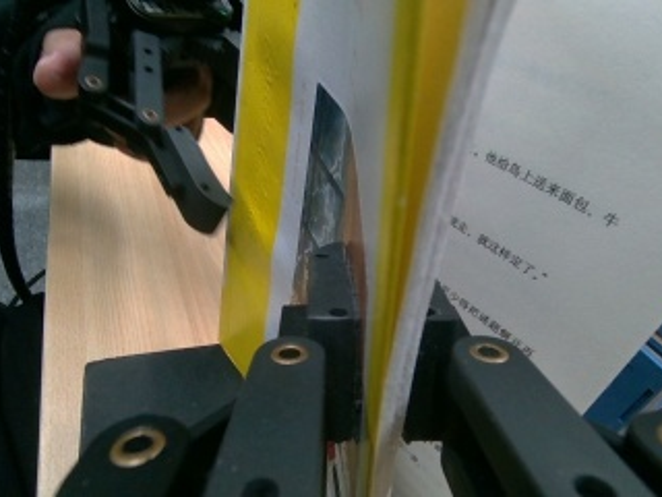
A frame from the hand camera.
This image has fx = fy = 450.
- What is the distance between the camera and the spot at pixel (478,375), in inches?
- 2.6 inches
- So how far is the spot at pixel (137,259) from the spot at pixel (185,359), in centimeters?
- 13.3 centimeters
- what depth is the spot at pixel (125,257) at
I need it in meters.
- 0.326 meters
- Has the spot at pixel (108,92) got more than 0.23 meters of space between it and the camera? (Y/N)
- N
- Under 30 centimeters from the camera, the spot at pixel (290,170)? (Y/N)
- Y
